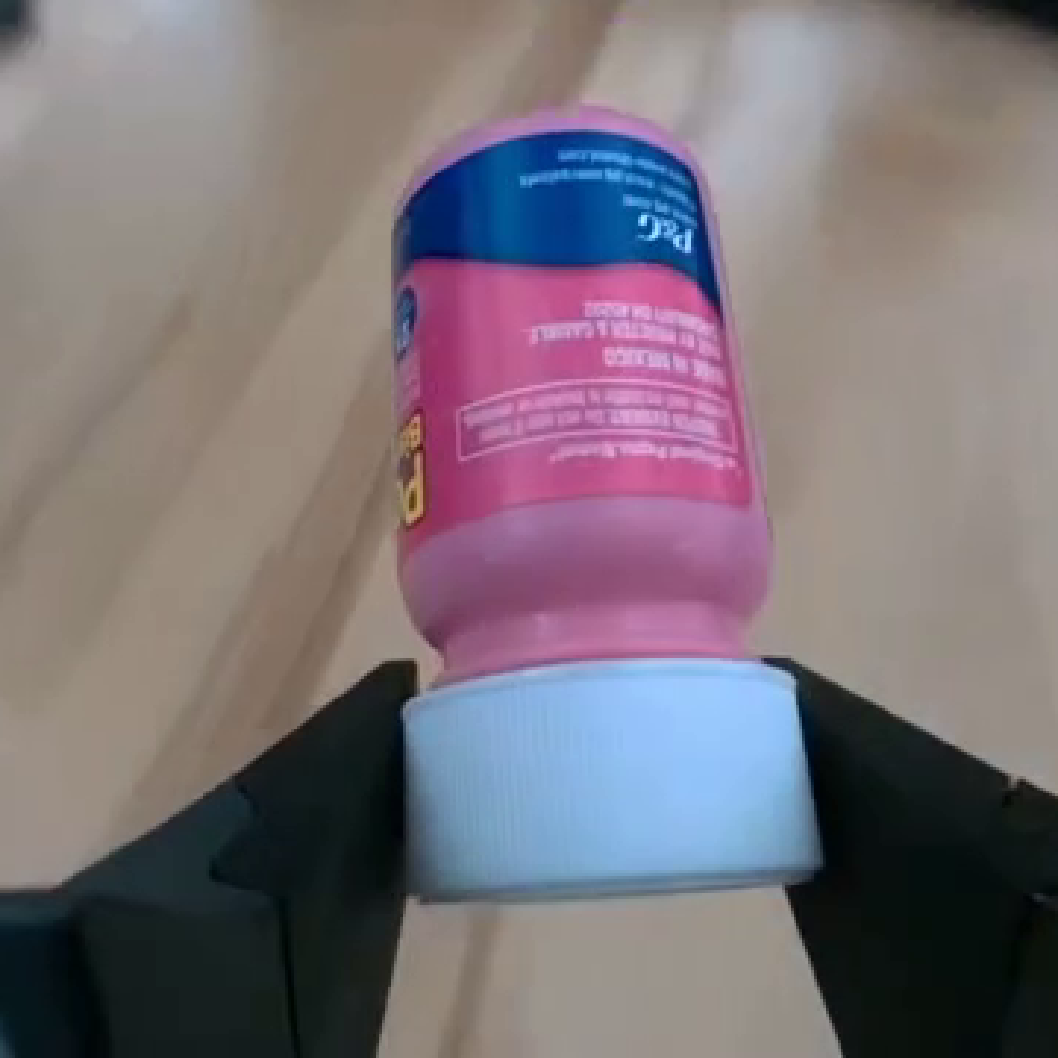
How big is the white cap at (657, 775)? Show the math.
Physical span: about 3.4 cm
Edges: (406, 791), (805, 766)
Span in pixels = sqrt((805 - 406)^2 + (791 - 766)^2) = 400 px
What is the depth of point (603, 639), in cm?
7.9
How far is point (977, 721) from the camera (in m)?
0.217
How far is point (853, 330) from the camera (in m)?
0.290
